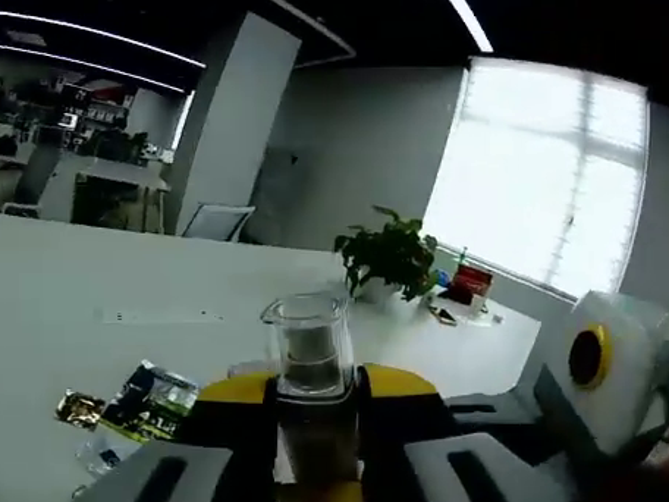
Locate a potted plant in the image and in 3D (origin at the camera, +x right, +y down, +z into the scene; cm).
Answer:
[389,257], at (18.5, 2.3, 103.3)

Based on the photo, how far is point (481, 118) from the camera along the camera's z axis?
233.0cm

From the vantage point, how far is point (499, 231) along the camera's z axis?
2.24 m

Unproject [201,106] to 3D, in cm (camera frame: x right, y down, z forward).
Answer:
(-130.9, -141.8, 262.7)

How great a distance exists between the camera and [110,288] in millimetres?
585

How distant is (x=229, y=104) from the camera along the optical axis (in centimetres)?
262.7

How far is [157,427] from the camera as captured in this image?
1.045ft

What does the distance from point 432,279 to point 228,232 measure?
1038 mm

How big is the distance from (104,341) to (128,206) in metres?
3.60

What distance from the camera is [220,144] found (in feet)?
9.01

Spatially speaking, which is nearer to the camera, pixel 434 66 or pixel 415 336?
pixel 415 336

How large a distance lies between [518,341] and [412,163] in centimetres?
200.1

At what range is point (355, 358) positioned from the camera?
2.297ft

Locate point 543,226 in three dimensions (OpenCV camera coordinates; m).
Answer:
(1.618, -0.152, 1.995)

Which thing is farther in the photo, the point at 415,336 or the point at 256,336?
the point at 415,336

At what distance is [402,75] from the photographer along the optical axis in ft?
9.25

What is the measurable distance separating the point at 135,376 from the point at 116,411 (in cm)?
8.6

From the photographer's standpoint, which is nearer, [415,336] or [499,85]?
[415,336]
